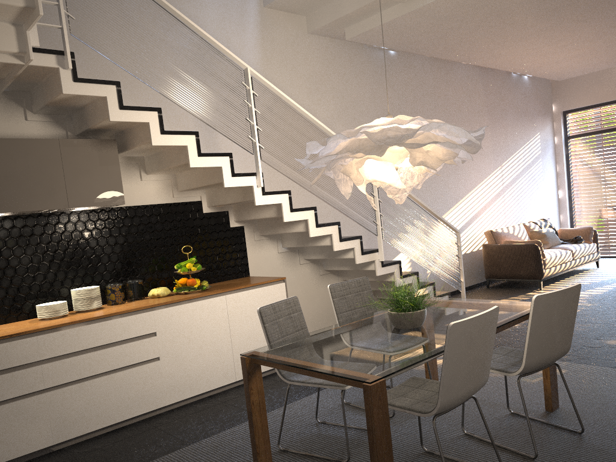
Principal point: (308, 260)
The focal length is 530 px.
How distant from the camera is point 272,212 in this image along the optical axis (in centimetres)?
498

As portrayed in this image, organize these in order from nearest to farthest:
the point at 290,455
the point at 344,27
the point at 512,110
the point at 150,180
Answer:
1. the point at 290,455
2. the point at 150,180
3. the point at 344,27
4. the point at 512,110

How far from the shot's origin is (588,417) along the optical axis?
3.35 meters

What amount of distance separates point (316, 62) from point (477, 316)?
466cm

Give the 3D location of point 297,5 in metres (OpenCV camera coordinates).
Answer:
(-0.11, -2.79, 5.82)

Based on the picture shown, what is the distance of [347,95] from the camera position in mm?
6625

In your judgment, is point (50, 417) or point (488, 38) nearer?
point (50, 417)

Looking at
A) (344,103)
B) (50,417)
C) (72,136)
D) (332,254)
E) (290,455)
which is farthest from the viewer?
(344,103)

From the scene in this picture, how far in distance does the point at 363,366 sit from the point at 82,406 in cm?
239

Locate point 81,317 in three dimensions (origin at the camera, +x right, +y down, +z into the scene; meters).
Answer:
(-1.69, 0.43, 3.97)

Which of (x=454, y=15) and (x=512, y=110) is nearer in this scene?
(x=454, y=15)

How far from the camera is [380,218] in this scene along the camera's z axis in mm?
5596

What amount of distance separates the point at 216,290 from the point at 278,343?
1.68 metres

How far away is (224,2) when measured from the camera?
5.44 metres

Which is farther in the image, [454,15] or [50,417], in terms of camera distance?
[454,15]

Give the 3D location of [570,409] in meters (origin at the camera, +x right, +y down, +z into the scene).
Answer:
(1.73, 0.98, 3.50)

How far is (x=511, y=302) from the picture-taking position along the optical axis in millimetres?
3659

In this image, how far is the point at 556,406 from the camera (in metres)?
3.53

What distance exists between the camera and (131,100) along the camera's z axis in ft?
15.7

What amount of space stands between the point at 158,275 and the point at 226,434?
1803 mm

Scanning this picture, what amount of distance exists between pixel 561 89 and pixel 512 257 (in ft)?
14.5

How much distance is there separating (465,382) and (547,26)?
5700 millimetres

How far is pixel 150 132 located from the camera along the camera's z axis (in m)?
3.95
